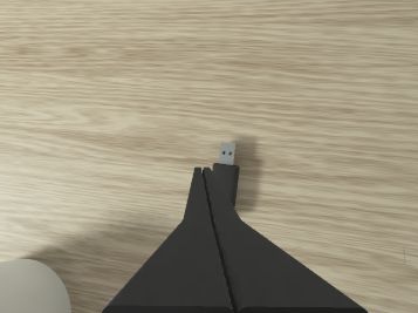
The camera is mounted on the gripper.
> Left or right of the claw is the plug at pixel (x=227, y=171)?
right
> With 6 cm more along my pointing direction, would I still be short of the plug at pixel (x=227, y=171)? True or false?
True.
